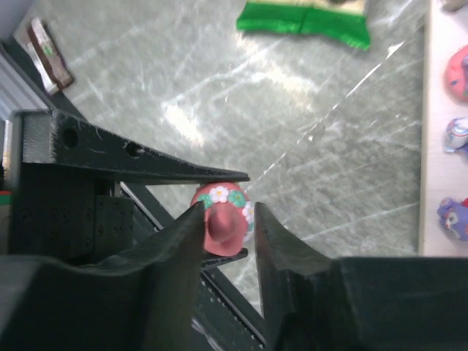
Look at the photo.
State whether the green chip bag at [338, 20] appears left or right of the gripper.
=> right
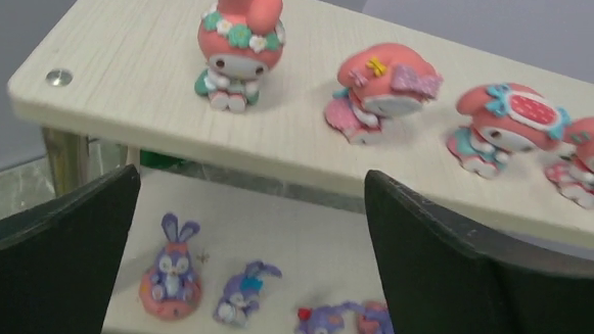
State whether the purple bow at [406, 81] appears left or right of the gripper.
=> right
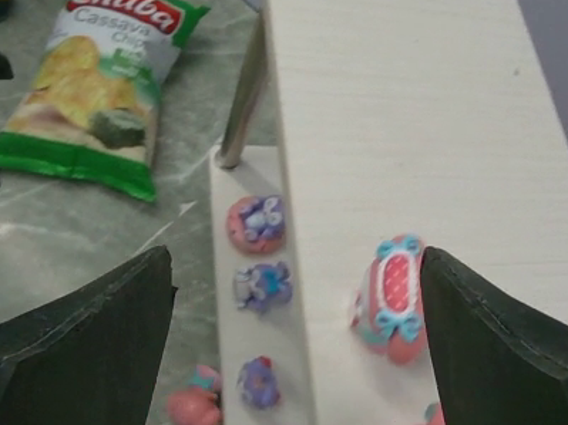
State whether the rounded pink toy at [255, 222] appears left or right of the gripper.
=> left
